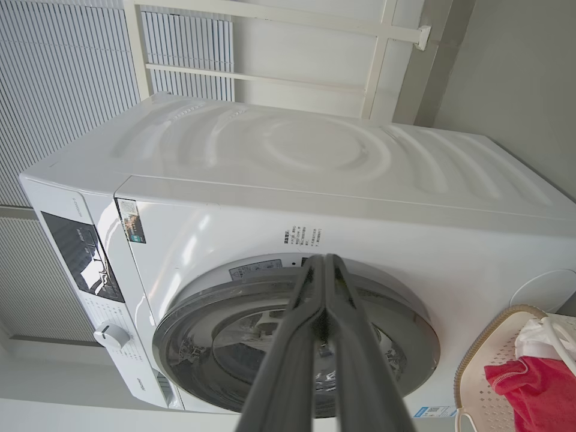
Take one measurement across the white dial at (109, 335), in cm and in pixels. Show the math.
Actual size ~ 5.7 cm
Edges: (97, 328), (125, 344)
Size in pixels = sqrt((125 - 97)**2 + (344 - 328)**2) = 32 px
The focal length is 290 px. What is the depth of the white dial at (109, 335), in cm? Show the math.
Depth = focal length * actual size / size in pixels = 290 * 5.7 / 32 = 51.7 cm
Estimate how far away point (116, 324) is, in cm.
52.7
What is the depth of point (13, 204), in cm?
148.3
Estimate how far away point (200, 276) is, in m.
0.430
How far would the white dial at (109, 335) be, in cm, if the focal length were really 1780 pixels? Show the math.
Depth = focal length * actual size / size in pixels = 1780 * 5.7 / 32 = 317.1 cm
